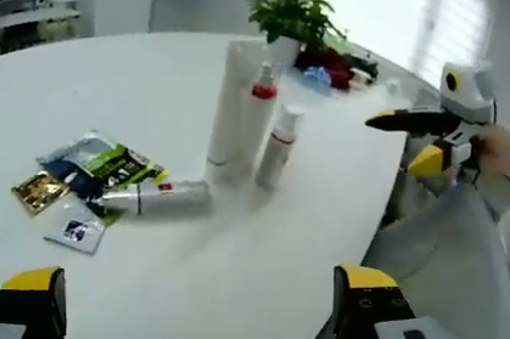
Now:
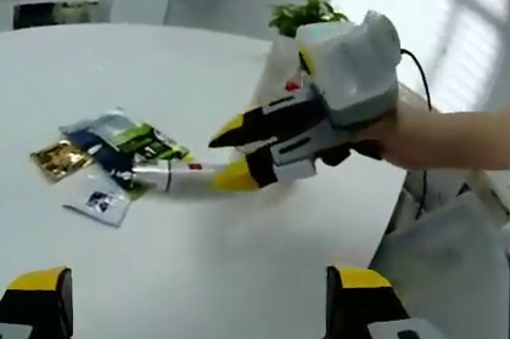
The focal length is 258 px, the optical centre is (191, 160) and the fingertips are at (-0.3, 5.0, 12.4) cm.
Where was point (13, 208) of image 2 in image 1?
out of view
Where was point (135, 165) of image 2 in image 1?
[106, 192]
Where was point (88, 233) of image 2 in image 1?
[66, 262]
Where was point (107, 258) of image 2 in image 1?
[85, 284]
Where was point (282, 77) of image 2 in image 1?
[244, 83]
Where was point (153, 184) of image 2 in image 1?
[126, 208]
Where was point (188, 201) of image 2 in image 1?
[162, 221]
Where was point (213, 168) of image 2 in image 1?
[186, 186]
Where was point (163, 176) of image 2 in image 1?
[134, 200]
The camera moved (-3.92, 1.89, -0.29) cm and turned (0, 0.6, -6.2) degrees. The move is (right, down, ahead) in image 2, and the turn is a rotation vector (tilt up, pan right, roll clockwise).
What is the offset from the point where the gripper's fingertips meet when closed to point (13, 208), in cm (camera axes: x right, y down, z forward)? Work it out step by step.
In image 1: out of view, so can't triangulate
Depth ≈ 21.3 cm
Right of the camera ≈ -18.0 cm
Down from the camera ≈ 4.8 cm
From the fingertips = (right, down, depth) - fingertips = (-18.0, 4.8, 21.3) - (-0.3, 5.0, 12.4) = (-17.7, -0.2, 8.9) cm
If I closed now, would that point be between the fingertips? no
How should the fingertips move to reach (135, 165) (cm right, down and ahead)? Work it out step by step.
In image 1: (106, 192)
Lens distortion: too large to triangulate
Depth ≈ 27.8 cm
Right of the camera = (x - centre x) * depth / focal length = (135 - 191) * 27.8 / 258 = -6.0 cm
Down from the camera = (y - centre y) * depth / focal length = (165 - 160) * 27.8 / 258 = 0.5 cm
From the fingertips = (right, down, depth) - fingertips = (-6.0, 0.5, 27.8) - (-0.3, 5.0, 12.4) = (-5.7, -4.5, 15.4) cm
If I closed now, would that point be between the fingertips? no
